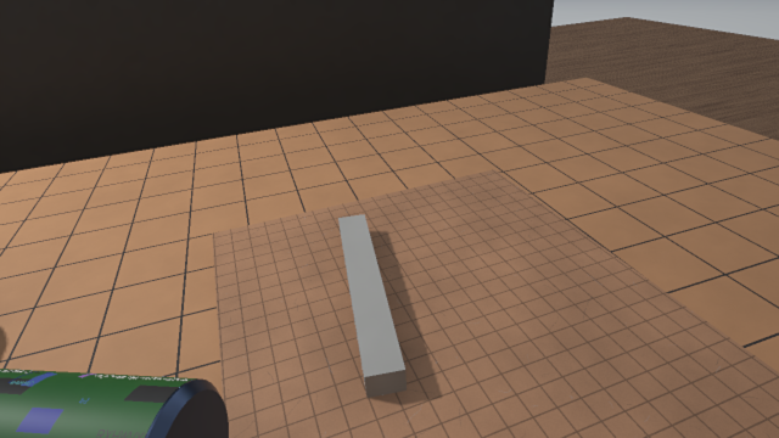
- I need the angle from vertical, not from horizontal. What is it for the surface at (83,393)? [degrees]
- 77 degrees
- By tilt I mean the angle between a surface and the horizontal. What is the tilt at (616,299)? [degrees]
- 0 degrees
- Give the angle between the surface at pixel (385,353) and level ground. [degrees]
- 0 degrees
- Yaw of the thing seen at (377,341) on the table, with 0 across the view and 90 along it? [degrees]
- 80 degrees
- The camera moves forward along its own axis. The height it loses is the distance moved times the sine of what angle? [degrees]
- 31 degrees
